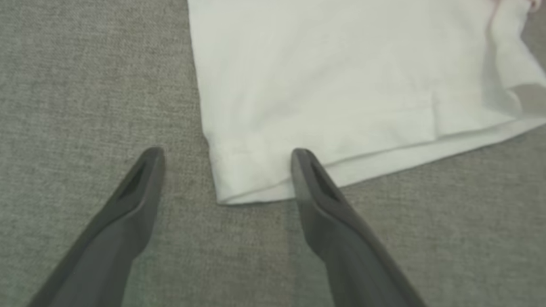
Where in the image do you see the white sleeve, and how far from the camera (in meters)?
[356,59], 0.125 meters

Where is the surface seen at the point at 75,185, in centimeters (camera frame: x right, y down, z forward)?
(-6.4, 1.1, 9.5)

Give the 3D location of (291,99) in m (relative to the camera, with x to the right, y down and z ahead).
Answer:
(0.006, -0.020, 0.117)

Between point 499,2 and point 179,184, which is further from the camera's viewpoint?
point 499,2

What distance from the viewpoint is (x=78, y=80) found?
4.15 inches

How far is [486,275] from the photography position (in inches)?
4.42

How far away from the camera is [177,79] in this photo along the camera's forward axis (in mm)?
113

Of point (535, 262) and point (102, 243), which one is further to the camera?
point (535, 262)

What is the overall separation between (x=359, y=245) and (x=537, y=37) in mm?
133

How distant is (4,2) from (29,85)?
4.4 centimetres

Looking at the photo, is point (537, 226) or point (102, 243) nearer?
point (102, 243)

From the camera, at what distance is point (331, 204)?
87mm

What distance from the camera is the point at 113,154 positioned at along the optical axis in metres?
0.100

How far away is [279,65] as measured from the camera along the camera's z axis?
0.393ft

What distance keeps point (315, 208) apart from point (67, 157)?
80 millimetres

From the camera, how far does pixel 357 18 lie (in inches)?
5.08

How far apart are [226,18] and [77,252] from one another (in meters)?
0.098

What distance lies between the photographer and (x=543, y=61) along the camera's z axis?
0.466 feet
